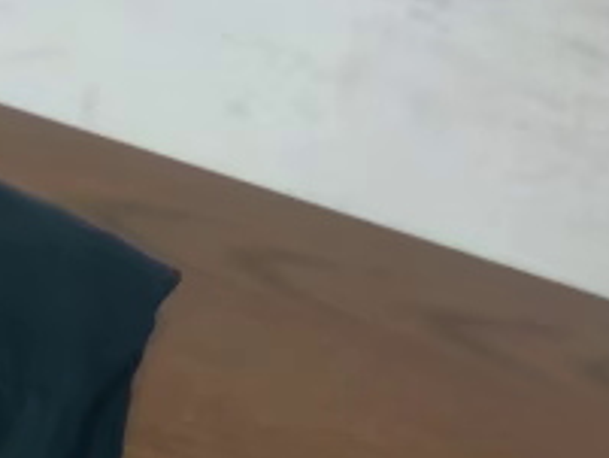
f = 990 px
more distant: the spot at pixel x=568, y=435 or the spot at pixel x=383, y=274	the spot at pixel x=383, y=274
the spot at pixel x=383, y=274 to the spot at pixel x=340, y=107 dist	100 millimetres
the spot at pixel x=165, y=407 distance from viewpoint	387 millimetres
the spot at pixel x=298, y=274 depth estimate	527 millimetres
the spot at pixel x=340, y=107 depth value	587 millimetres
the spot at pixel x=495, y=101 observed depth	592 millimetres
